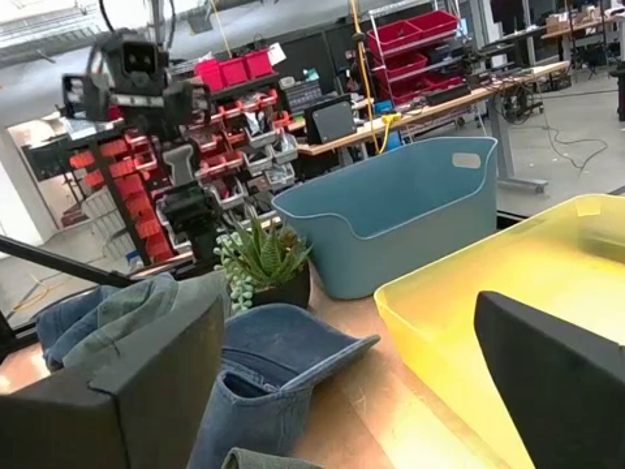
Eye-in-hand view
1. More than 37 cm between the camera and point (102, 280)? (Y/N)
Y
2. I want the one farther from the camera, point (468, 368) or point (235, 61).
Point (235, 61) sits farther back.
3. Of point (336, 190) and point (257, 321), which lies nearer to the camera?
Point (257, 321) is closest.
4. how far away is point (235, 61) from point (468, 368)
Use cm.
Approximately 245.0 cm.
